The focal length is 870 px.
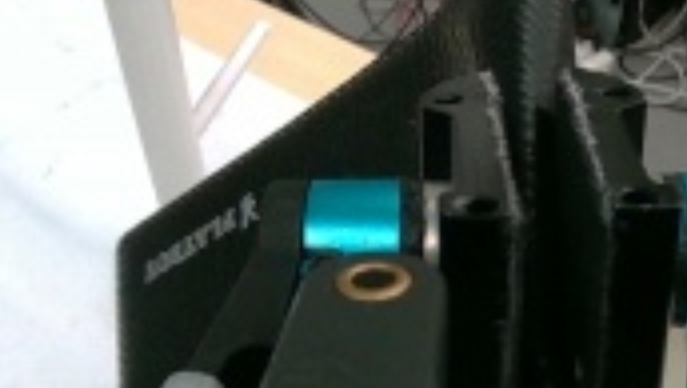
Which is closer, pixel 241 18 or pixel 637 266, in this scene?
pixel 637 266

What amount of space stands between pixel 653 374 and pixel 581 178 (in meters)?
0.02

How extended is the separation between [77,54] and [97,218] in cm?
13.8

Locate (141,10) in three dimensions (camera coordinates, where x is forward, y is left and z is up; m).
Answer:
(0.280, 0.061, 0.057)

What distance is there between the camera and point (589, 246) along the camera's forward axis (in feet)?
0.30

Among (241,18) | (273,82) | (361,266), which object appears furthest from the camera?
(241,18)

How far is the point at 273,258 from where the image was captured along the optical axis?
0.09 metres

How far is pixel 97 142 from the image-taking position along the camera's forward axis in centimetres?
45.4

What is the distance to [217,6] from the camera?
0.57 m

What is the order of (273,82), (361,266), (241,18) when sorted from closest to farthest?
(361,266) → (273,82) → (241,18)

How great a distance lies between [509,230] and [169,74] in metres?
0.23

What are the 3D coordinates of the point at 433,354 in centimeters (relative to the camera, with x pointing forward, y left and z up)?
(6.7, -0.7, -1.2)

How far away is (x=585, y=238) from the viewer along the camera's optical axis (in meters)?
0.10

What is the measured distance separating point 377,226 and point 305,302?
0.74 inches

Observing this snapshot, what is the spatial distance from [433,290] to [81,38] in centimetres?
48.5

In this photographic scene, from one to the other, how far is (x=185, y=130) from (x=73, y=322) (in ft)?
0.35

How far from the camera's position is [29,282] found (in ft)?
1.27

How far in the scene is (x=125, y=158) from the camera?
0.44 meters

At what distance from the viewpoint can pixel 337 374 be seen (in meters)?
0.07

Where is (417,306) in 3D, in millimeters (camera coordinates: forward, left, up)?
(73, -6, -9)

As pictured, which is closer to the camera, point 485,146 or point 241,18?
point 485,146

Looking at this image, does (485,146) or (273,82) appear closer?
(485,146)

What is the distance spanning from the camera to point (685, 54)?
1531 millimetres
